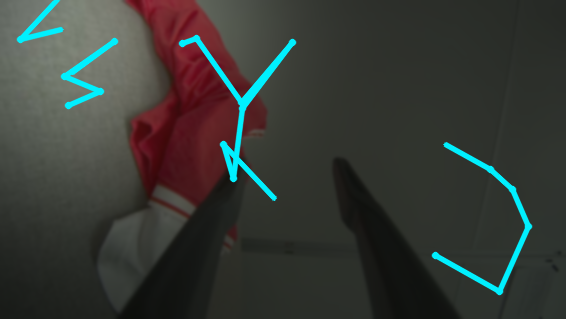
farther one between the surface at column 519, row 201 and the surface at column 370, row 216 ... the surface at column 519, row 201
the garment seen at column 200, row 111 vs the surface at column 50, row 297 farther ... the garment seen at column 200, row 111
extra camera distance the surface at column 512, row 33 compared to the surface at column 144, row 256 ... 52.1 centimetres
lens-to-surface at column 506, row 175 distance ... 77.9 centimetres
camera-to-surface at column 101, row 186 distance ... 16.2 centimetres
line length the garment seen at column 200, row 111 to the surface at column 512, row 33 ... 106.0 centimetres
